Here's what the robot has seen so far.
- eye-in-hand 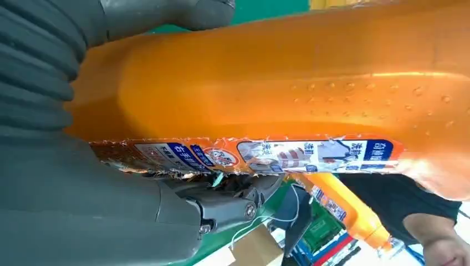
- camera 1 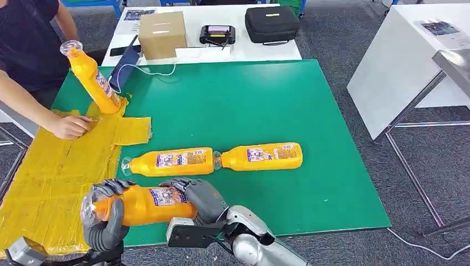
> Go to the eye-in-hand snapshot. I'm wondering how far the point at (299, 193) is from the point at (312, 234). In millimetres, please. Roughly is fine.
2079 mm
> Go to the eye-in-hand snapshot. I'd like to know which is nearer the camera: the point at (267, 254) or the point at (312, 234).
The point at (267, 254)
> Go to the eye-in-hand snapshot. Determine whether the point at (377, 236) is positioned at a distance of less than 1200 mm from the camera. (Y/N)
Y
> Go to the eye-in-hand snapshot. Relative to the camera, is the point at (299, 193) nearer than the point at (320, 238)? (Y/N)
Y
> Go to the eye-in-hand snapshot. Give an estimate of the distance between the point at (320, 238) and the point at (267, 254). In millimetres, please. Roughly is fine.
2001 mm
